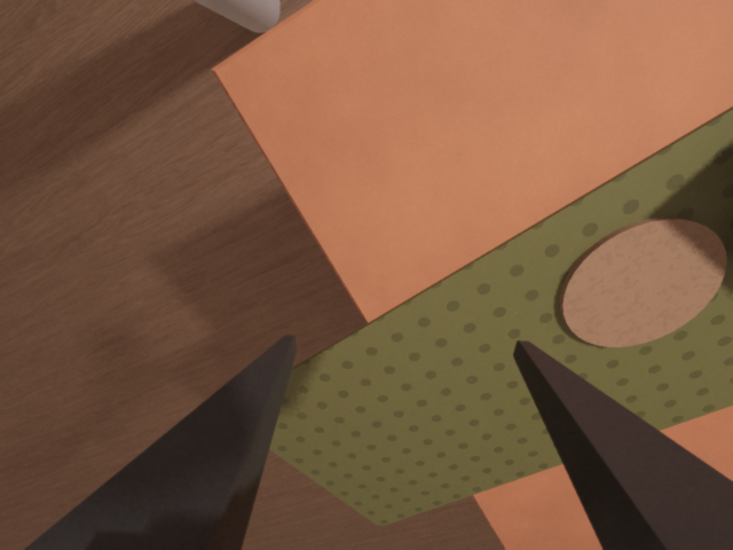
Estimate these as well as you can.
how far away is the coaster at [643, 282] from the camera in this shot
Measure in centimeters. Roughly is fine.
18 cm

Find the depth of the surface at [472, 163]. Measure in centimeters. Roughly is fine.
16 cm

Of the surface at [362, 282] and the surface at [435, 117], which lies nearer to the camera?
The surface at [435, 117]

